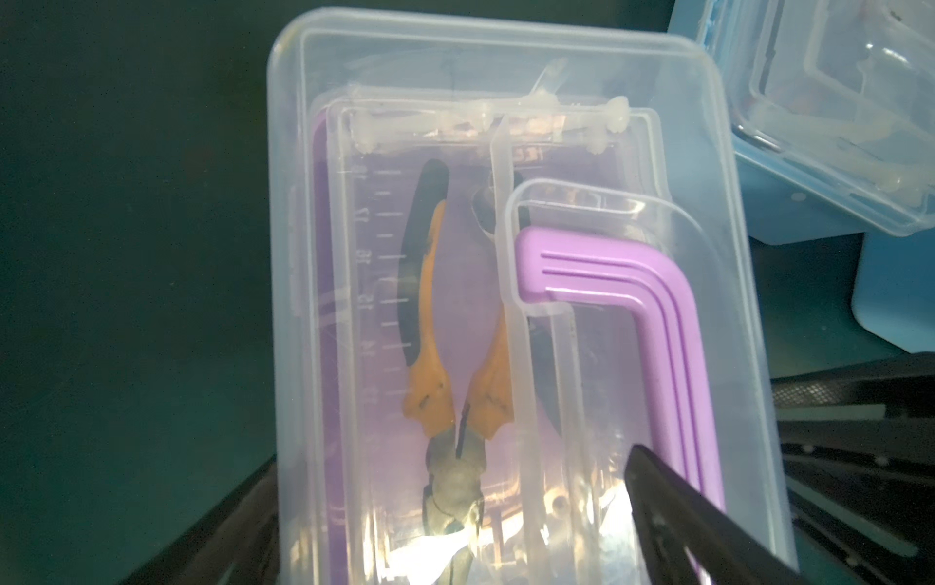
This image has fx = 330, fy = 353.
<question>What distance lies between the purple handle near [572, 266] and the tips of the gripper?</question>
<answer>~2.7 in</answer>
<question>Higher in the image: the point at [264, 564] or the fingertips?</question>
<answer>the fingertips</answer>
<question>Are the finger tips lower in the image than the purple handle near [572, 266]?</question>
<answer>yes</answer>
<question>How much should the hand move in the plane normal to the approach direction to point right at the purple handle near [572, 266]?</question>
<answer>right 1.4 in; up 1.7 in</answer>
